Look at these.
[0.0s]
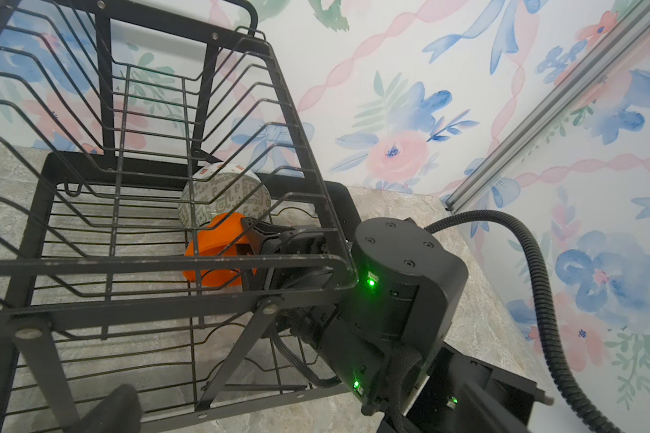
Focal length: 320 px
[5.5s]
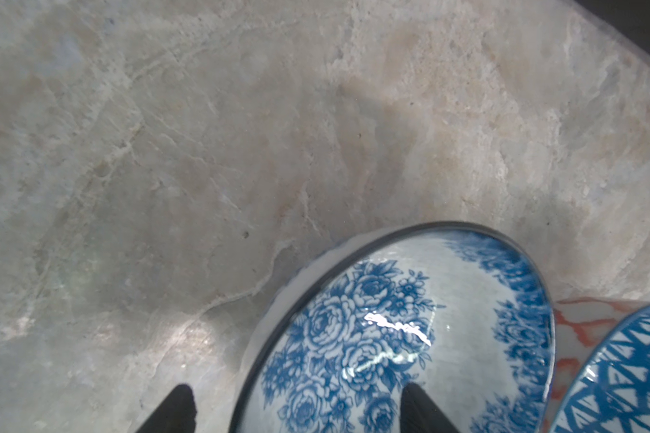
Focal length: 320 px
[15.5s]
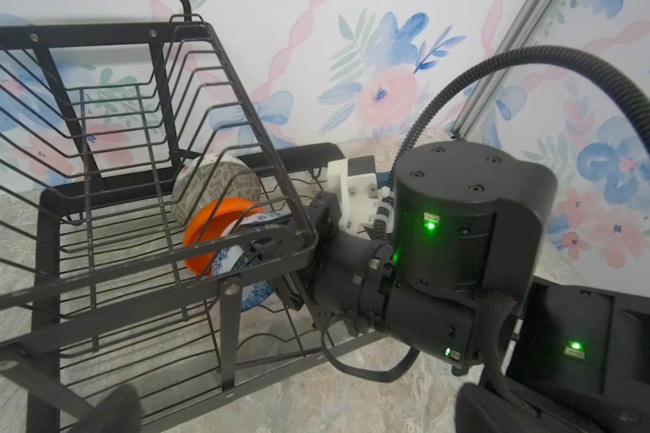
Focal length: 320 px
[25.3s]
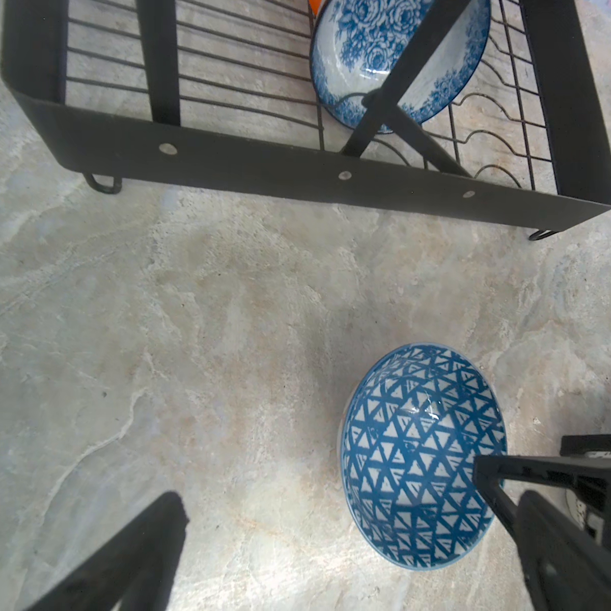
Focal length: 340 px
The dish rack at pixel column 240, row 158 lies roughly 168 mm from the fingertips.
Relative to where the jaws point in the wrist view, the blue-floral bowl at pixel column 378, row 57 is 136 mm up.
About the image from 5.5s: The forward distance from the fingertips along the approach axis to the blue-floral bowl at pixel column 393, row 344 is 46 mm.
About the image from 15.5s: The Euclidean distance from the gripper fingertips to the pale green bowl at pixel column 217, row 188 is 327 mm.
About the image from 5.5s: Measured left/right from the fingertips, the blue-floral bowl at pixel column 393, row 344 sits 45 mm to the right.
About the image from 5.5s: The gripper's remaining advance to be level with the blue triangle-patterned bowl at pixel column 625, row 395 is 57 mm.
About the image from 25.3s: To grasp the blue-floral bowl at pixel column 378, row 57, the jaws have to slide right.
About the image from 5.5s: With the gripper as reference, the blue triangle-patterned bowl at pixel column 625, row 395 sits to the right.
